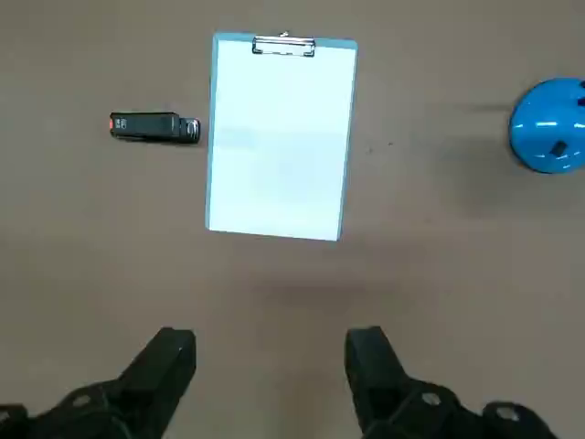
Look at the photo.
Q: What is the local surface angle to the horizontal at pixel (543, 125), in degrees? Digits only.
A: 18
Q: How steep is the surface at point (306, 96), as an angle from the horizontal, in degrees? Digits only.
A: 0
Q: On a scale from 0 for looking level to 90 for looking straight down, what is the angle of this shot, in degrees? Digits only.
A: 81
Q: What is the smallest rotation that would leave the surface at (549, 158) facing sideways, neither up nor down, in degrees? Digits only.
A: 65
